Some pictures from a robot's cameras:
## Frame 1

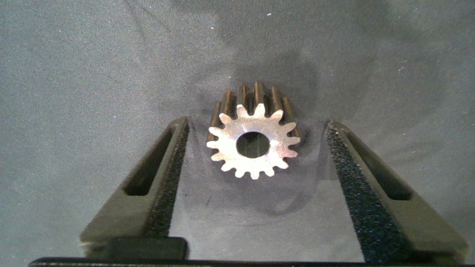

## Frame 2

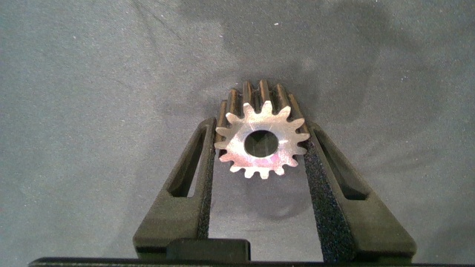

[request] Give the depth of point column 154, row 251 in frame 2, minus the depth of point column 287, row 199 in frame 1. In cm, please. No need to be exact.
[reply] -10
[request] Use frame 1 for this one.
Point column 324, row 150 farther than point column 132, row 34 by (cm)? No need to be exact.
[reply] 3
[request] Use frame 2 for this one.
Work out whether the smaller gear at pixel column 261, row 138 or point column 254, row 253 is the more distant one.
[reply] point column 254, row 253
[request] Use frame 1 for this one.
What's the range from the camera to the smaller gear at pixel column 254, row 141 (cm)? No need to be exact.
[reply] 11
